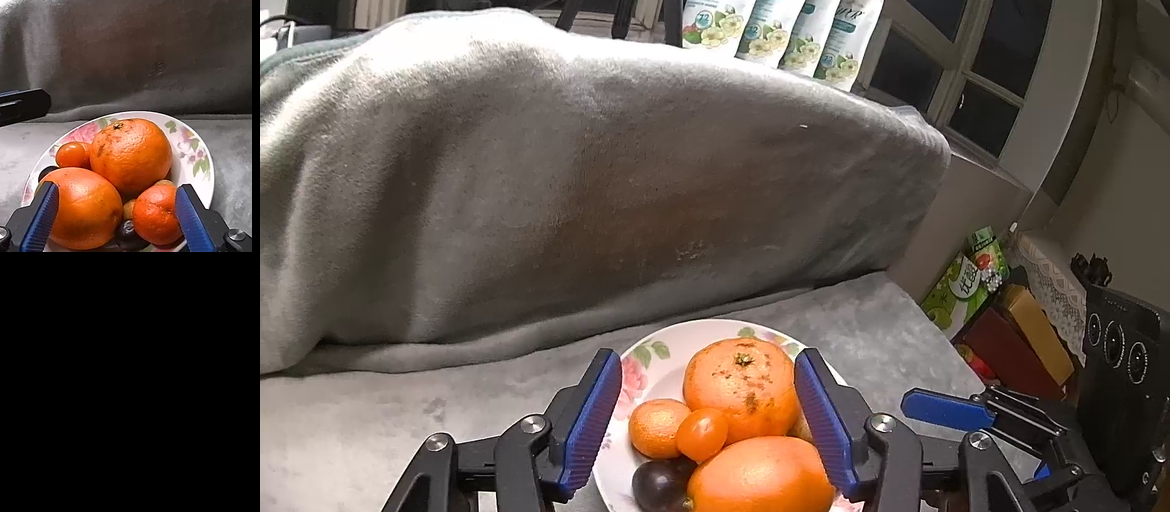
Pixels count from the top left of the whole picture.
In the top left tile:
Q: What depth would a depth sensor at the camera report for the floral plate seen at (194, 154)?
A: 8.1 in
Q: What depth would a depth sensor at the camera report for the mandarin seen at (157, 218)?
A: 5.4 in
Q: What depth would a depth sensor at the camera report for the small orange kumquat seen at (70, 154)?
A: 8.1 in
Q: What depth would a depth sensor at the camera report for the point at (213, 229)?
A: 3.2 in
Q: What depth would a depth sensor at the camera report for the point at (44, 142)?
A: 12.7 in
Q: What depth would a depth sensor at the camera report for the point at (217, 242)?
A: 2.9 in
